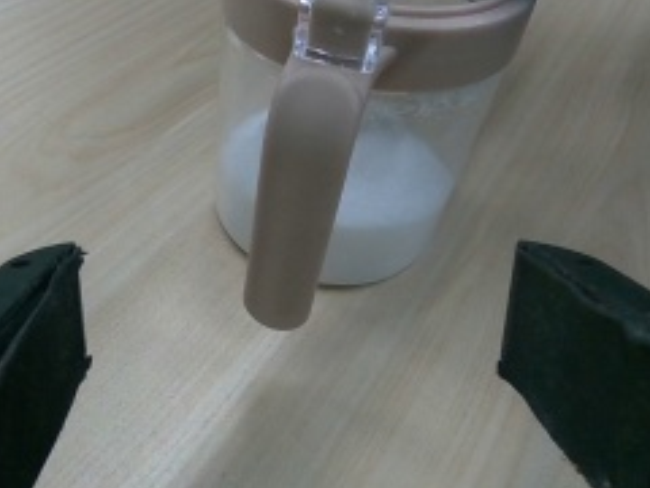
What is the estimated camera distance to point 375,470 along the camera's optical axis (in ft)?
0.514

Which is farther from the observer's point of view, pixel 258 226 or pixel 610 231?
pixel 610 231

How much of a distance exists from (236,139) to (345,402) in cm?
8.1

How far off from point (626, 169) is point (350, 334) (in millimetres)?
157

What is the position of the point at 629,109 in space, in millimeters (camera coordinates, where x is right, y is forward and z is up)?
(145, 301, 65)

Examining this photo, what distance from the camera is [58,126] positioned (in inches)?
8.97

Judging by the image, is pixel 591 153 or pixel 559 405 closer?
pixel 559 405

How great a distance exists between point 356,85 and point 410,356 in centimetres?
9.5

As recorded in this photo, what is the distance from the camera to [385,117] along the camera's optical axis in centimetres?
14.6

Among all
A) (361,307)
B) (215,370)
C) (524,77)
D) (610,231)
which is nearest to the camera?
(215,370)

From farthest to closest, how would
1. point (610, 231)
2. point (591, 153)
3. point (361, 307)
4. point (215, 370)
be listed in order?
1. point (591, 153)
2. point (610, 231)
3. point (361, 307)
4. point (215, 370)

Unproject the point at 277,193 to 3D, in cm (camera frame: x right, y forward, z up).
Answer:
(-1.0, 12.5, 1.1)

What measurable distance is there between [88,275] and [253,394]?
66mm

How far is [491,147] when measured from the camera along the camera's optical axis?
0.262 metres

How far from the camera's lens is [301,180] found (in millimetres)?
122

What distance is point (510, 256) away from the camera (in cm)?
22.0

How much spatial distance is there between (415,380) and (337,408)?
0.085ft

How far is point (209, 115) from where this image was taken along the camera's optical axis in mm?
248

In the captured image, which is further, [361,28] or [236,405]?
[236,405]

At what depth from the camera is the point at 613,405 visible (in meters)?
0.077

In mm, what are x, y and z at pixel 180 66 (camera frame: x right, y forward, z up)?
(-69, 270, 84)

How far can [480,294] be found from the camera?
0.205 metres

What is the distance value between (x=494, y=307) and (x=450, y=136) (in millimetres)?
67
